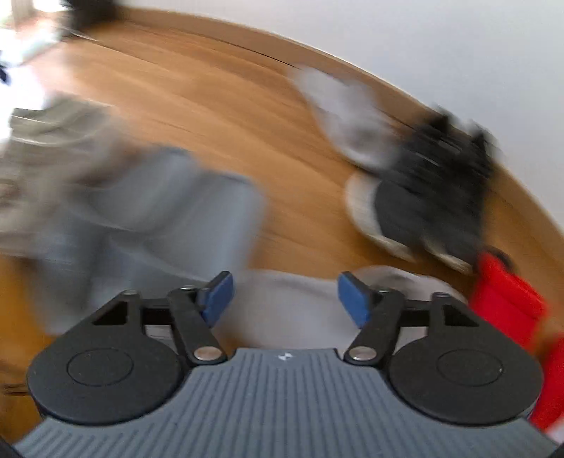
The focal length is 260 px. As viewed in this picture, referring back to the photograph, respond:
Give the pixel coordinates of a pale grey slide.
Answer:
[292, 310]

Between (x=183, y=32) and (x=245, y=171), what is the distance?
469 mm

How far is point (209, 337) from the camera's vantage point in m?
0.066

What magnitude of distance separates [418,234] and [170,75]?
39.2 centimetres

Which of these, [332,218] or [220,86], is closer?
[332,218]

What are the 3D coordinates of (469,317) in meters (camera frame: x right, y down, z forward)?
(0.061, 0.030, 0.068)

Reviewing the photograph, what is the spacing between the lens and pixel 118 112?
0.889 ft

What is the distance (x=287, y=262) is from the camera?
201 millimetres

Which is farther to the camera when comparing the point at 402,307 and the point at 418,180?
the point at 418,180

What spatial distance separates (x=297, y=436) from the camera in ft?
0.113

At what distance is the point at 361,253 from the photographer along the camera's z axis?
0.706 feet

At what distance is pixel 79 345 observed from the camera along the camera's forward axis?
49 mm

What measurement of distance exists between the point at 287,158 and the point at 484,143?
220mm

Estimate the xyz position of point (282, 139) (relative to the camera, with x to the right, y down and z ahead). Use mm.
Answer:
(-3, -93, 274)

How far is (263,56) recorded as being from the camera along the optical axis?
1.266 ft

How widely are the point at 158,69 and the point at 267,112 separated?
0.223 metres

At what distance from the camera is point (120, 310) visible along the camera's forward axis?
3.01 inches

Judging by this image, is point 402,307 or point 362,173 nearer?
point 402,307
